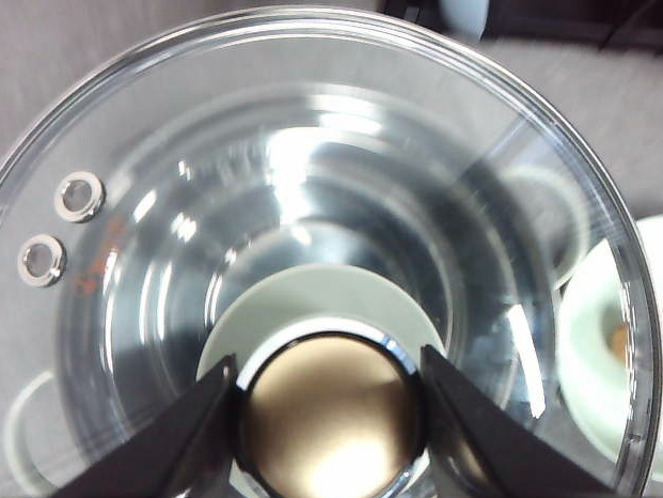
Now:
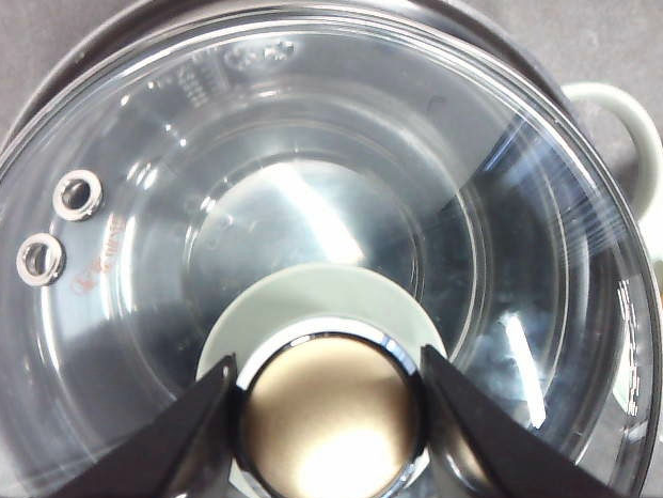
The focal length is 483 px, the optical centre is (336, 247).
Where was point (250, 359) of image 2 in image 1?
moved
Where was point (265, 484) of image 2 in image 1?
moved
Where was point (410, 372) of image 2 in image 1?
moved
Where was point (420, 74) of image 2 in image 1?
[395, 159]
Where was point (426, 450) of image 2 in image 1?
moved
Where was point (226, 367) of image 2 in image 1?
on the gripper
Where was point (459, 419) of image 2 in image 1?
on the gripper
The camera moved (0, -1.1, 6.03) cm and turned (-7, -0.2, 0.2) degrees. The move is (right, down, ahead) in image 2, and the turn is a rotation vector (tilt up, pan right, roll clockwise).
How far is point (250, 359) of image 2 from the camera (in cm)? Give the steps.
In image 1: it moved, so can't triangulate
Depth by eye ≈ 11.0 cm
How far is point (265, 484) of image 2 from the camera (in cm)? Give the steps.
In image 1: it moved, so can't triangulate
Depth by eye ≈ 10.4 cm
